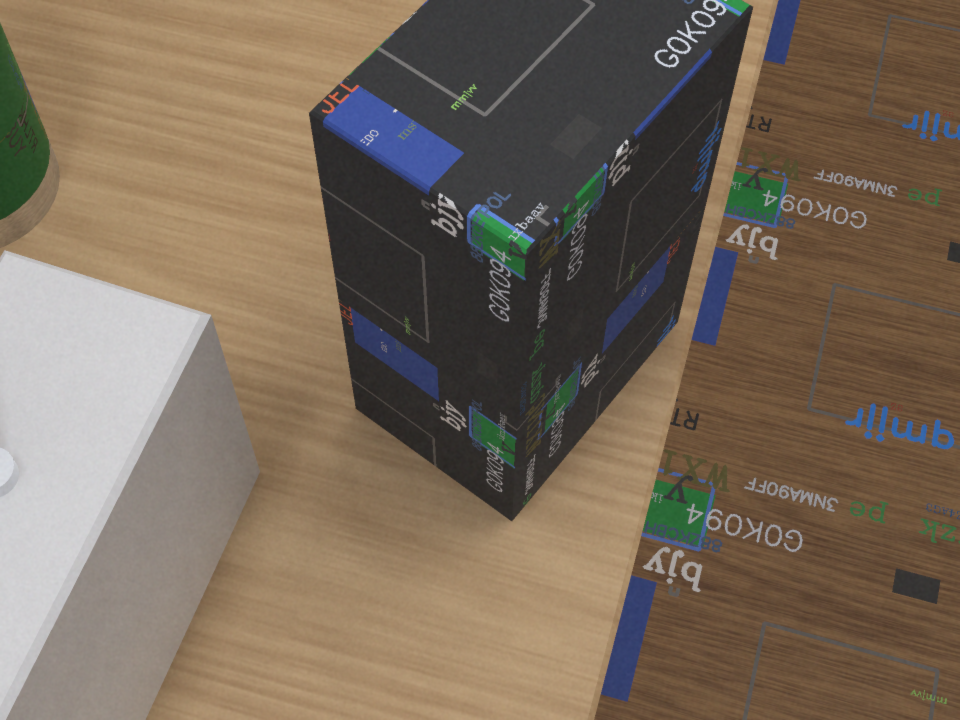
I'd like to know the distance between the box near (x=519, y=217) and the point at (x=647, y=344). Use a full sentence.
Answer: Taking depth into account, the box near (x=519, y=217) and the point at (x=647, y=344) are 16.6 centimeters apart.
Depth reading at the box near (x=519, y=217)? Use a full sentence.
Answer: From where the picture was taken, the box near (x=519, y=217) is about 35.0 centimeters away.
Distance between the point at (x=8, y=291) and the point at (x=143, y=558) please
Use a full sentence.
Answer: The segment joining the point at (x=8, y=291) and the point at (x=143, y=558) has a length of 8.3 centimeters.
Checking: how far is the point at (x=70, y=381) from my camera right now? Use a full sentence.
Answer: Seen from the camera, the point at (x=70, y=381) lies at a depth of 39.2 centimeters.
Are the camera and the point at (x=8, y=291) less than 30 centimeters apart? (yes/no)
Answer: no
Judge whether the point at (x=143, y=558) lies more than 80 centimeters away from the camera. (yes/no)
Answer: no
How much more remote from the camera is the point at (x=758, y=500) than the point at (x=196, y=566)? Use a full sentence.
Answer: The range offset of the point at (x=758, y=500) beyond the point at (x=196, y=566) is 101.9 centimeters.
